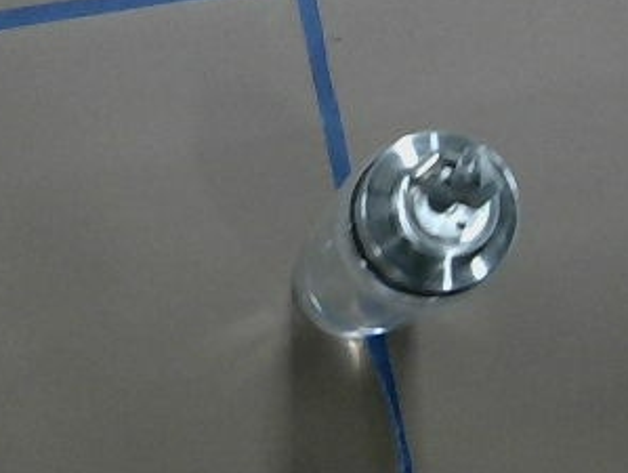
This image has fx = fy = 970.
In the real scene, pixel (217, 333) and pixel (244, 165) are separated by 8.3 cm, point to point.
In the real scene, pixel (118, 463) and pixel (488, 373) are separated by 18.0 cm, point to point.
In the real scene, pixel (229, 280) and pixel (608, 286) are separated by 18.6 cm, point to point.
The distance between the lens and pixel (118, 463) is 44.6 cm.
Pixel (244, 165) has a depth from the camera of 47.3 cm.
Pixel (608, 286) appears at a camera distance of 49.2 cm.
